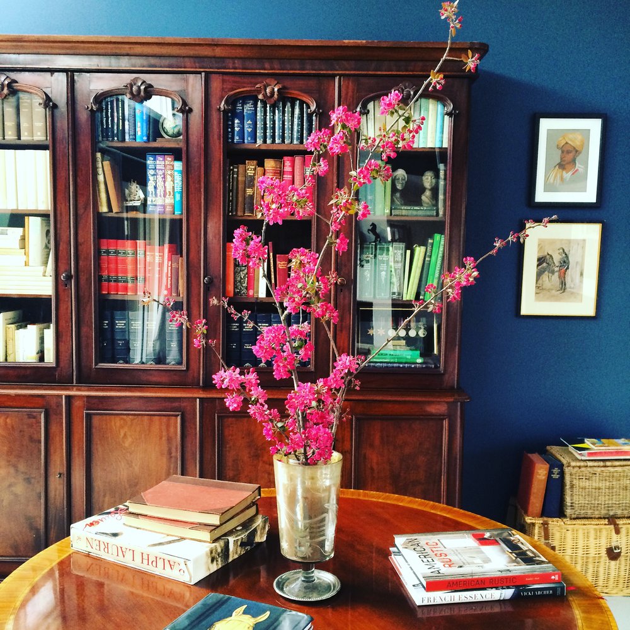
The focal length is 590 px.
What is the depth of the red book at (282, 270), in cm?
244.5
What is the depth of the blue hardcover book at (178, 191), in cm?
241.4
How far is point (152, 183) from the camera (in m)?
2.43
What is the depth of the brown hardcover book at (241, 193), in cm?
241.0
